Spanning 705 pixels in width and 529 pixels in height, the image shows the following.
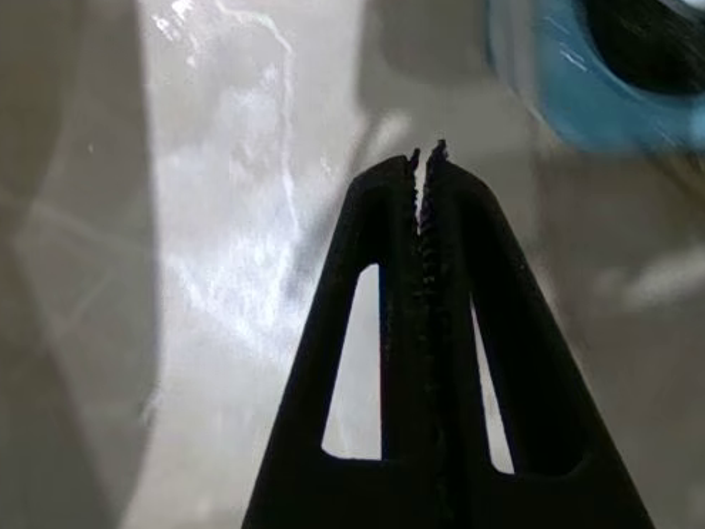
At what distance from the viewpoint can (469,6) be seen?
0.432 metres

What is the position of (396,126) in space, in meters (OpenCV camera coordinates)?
(0.020, -0.069, 0.453)

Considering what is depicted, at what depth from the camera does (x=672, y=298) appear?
1.614 feet

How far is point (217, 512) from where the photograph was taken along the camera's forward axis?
53.5 centimetres

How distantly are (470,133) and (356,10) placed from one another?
0.271 feet

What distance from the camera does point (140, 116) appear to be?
44.4 cm

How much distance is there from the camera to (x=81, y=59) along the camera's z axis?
0.433 metres

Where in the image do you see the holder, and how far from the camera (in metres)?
[600, 93], 0.281 metres

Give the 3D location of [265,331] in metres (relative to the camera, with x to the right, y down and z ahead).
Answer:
(-0.048, 0.035, 0.490)

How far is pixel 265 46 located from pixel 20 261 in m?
0.171

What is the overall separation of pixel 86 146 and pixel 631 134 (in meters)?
0.275

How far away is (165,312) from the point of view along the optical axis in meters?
0.485

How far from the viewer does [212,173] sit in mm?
457

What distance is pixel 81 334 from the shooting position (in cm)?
48.8

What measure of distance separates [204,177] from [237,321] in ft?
0.265
